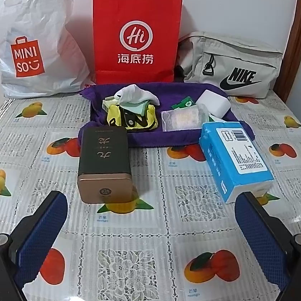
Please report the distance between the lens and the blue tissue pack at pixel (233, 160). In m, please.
0.354 metres.
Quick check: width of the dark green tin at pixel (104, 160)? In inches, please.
3.1 inches.
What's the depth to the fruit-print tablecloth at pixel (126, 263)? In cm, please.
26.1 centimetres.
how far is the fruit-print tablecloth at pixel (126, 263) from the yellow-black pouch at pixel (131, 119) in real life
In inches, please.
11.2 inches.
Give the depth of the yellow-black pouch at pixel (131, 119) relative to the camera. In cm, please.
45.8 centimetres.
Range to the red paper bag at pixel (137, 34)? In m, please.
0.530 metres.
